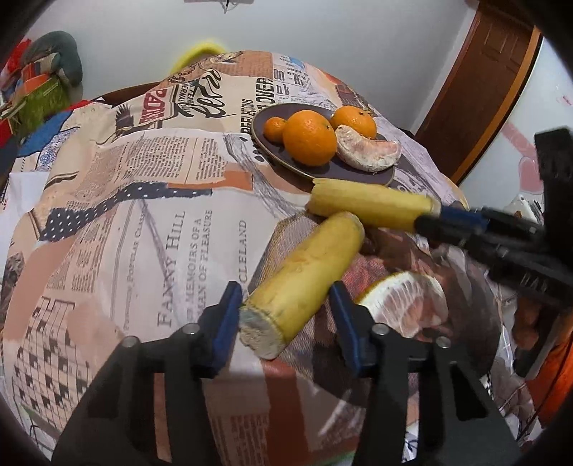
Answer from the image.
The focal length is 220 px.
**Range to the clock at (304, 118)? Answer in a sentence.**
There isn't a clock in this view.

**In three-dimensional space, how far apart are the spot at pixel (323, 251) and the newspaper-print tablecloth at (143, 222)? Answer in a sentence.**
The vector from the spot at pixel (323, 251) to the newspaper-print tablecloth at (143, 222) has a length of 127 mm.

